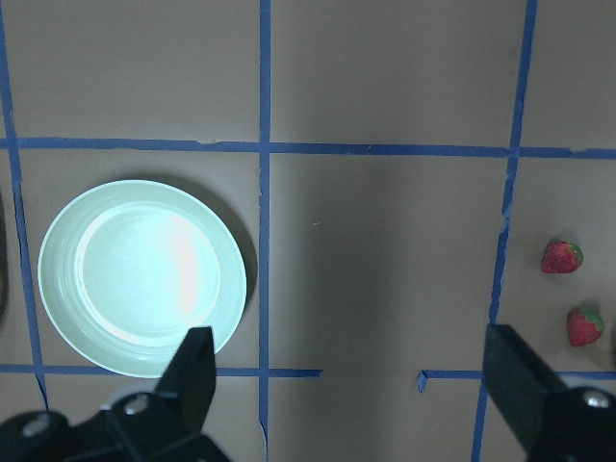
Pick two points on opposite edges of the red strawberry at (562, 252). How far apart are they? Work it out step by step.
Real size ≈ 2.9 cm
Edges: (562, 242), (562, 272)
Apparent size = 272 - 242 = 30 px
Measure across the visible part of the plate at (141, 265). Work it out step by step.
Real size ≈ 19.2 cm
Edges: (49, 315), (232, 237)
Apparent size = √((232 - 49)² + (315 - 237)²) = 199 px
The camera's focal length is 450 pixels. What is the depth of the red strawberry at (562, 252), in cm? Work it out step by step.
Depth = focal length × real size / apparent size = 450 × 2.9 / 30 = 43.5 cm
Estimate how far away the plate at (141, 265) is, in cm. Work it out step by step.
Depth = focal length × real size / apparent size = 450 × 19.2 / 199 = 43.4 cm
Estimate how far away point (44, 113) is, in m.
0.415
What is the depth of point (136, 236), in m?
0.437
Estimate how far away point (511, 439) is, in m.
0.501
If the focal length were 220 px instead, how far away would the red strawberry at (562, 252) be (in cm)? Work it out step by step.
Depth = focal length × real size / apparent size = 220 × 2.9 / 30 = 21.3 cm
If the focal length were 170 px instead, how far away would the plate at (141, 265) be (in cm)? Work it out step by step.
Depth = focal length × real size / apparent size = 170 × 19.2 / 199 = 16.4 cm
